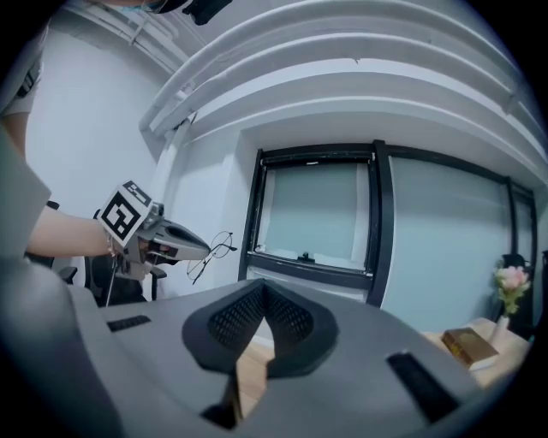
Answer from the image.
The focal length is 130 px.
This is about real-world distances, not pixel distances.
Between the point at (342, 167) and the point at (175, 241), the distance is 39.1 in.
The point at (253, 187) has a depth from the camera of 38.0 in.
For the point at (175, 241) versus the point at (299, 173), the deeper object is the point at (299, 173).
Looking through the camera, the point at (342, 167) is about 31.8 in away.
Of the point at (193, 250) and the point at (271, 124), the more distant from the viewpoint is the point at (271, 124).
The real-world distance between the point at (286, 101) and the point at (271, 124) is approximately 8.4 in.
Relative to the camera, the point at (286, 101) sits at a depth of 27.0 in.
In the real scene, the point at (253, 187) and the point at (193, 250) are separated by 32.4 in, point to point.
